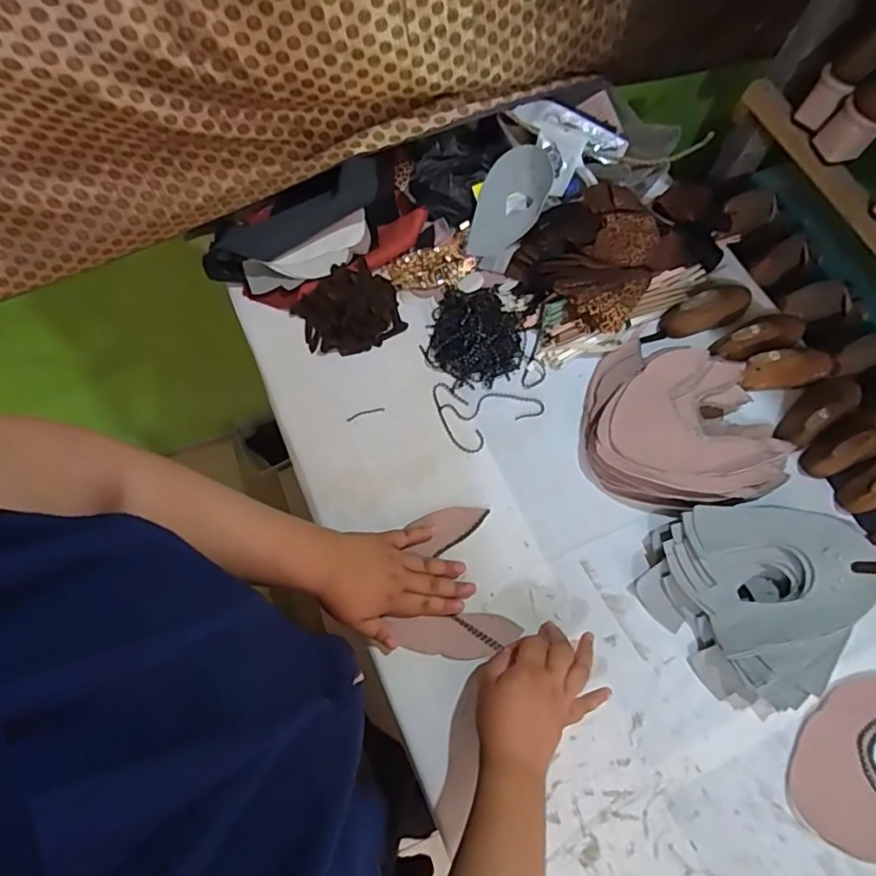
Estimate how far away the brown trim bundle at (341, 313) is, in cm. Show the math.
Endpoints: (305, 337), (396, 291)
Actual span ≈ 13.8 cm
Span in pixels = √((396 − 305)² + (337 − 291)²) = 102 px
Focal length ≈ 540 px
Depth = focal length × actual span ÷ span in pixels = 540 × 13.8 ÷ 102 = 73.1 cm
